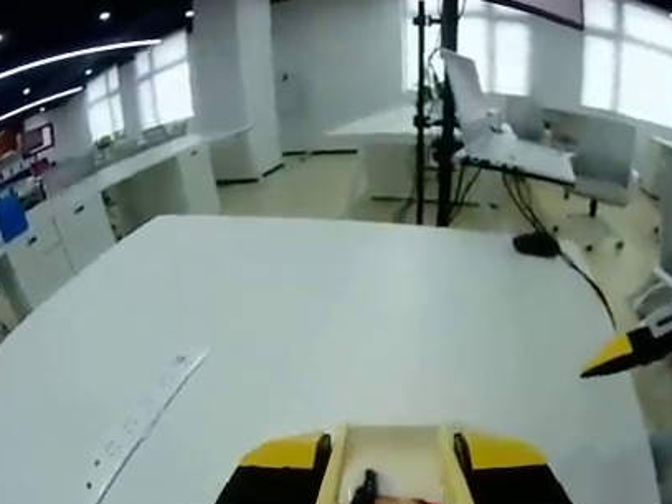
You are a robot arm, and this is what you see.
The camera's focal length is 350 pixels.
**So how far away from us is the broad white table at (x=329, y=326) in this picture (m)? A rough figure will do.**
Roughly 0.49m from the viewpoint.

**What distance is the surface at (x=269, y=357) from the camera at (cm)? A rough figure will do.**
It's 44cm away.

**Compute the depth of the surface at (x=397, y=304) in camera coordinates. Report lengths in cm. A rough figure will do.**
The surface at (x=397, y=304) sits about 51cm away.

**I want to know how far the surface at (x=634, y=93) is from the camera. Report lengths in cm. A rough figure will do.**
281cm or so.

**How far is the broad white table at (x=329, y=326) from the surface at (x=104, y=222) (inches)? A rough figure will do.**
~87in

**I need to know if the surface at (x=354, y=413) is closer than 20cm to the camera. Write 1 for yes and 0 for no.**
0

